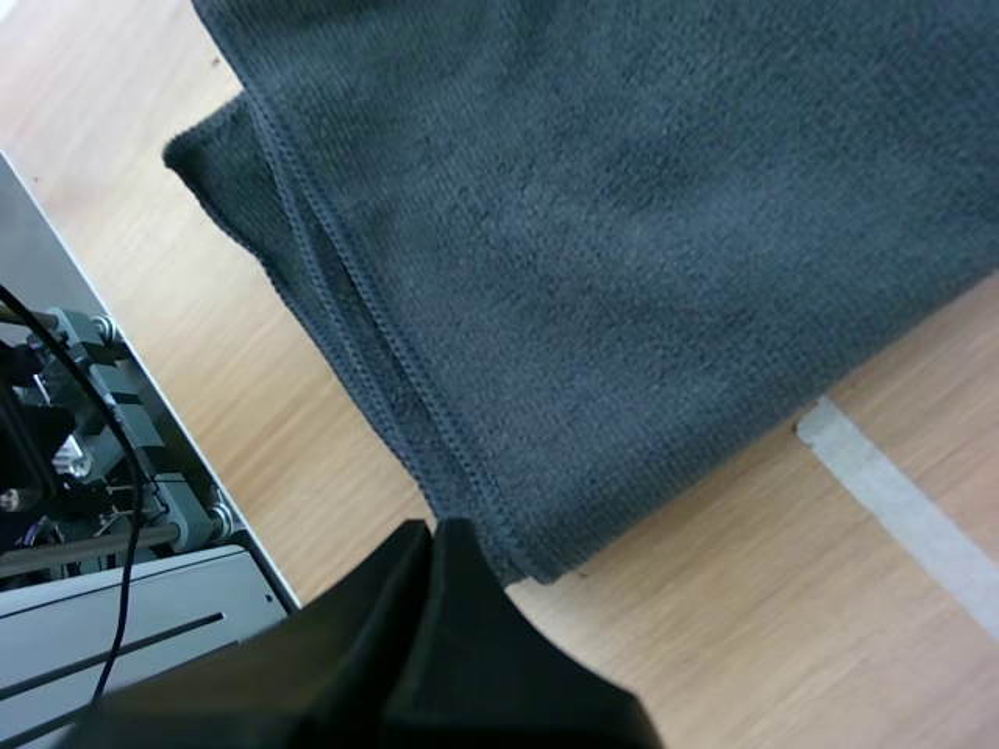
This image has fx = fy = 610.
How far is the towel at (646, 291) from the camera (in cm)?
15.4
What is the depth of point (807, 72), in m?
0.137
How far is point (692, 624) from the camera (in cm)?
15.2
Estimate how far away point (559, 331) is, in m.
0.148
